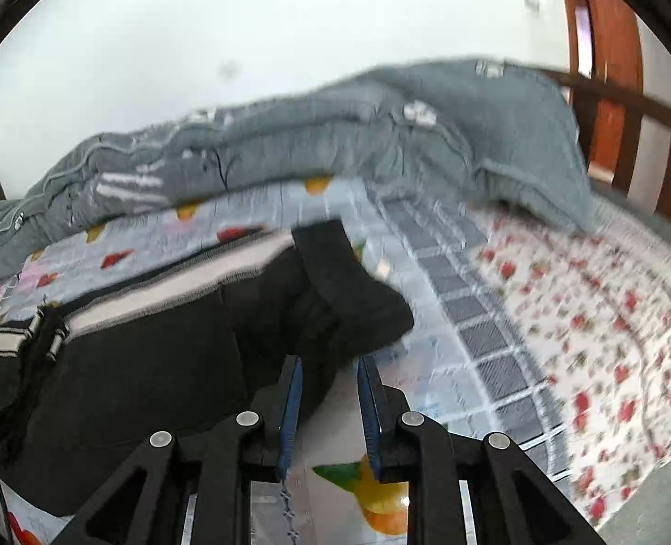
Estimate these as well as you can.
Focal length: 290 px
<question>Is pixel (395, 83) or is pixel (512, 171) the farther one from the camera?
1: pixel (512, 171)
2: pixel (395, 83)</question>
<answer>2</answer>
<question>Not the pixel distance, the real one: how far is pixel (512, 171) from pixel (186, 151)?
1: 28.4 cm
2: 101.3 cm
3: 53.6 cm
4: 15.0 cm</question>
<answer>3</answer>
<question>camera to pixel (382, 132) longer than camera to pixel (550, 312)?
1: Yes
2: No</question>
<answer>1</answer>
<question>How far is pixel (286, 184) from where the picture was taken?
1: 49.5 cm
2: 71.9 cm</question>
<answer>1</answer>
<question>Length of the straight line joining pixel (401, 178) and pixel (395, 83)?
1: 41.6 cm
2: 26.2 cm</question>
<answer>2</answer>
